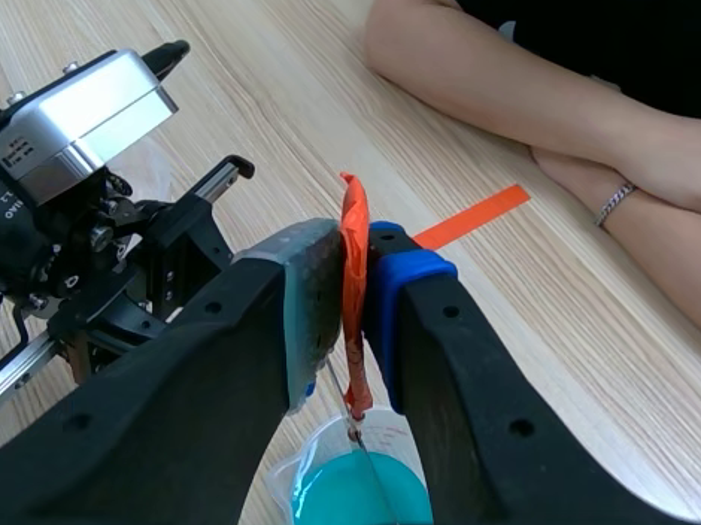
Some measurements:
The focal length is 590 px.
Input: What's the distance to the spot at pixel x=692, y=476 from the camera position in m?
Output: The depth is 0.384m.
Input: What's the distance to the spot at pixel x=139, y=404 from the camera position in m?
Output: The depth is 0.069m.
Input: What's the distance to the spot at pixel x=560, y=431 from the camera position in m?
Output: The depth is 0.065m.
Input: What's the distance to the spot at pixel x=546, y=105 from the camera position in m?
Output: The depth is 0.461m.
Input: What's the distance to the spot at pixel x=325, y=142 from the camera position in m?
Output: The depth is 0.528m.
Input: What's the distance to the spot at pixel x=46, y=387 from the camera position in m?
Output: The depth is 0.400m.
